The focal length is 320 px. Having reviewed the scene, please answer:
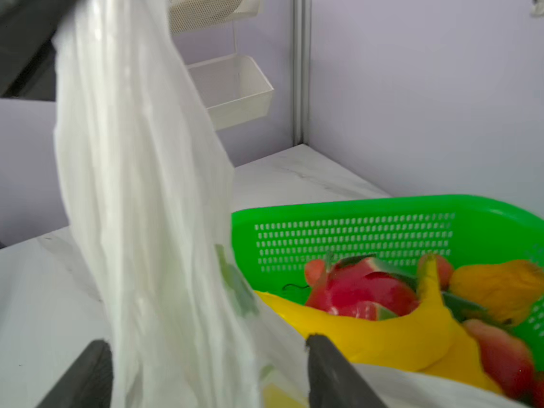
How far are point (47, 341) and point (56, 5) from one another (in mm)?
476

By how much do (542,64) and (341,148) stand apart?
0.356 m

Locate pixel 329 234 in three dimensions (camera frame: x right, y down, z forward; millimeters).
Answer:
(69, 35, 453)

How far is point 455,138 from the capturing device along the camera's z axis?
52.7 centimetres

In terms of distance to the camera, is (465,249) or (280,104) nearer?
(465,249)

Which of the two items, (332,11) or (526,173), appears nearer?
(526,173)

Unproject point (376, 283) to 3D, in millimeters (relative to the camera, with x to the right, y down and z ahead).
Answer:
(96, 70, 353)

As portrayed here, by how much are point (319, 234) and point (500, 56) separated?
296 millimetres

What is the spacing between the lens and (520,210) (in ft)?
1.403

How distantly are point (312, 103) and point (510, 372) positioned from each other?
0.566 metres

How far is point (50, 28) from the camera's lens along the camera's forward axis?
55 millimetres

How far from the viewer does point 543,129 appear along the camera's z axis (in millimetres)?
438

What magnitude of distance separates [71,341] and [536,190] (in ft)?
1.995

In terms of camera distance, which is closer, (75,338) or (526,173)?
(75,338)

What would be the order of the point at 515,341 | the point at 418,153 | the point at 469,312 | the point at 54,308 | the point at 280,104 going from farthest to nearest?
the point at 280,104
the point at 418,153
the point at 54,308
the point at 469,312
the point at 515,341

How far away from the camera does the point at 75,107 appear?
61 millimetres

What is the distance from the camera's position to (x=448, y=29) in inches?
18.88

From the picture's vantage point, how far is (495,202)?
44.1cm

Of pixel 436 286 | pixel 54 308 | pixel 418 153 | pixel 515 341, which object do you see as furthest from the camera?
pixel 418 153

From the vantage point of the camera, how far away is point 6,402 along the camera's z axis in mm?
337

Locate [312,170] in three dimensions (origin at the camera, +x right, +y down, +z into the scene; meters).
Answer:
(0.079, -0.068, 0.711)

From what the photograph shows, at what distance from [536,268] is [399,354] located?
19.9 cm

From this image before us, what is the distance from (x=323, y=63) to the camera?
2.291 ft
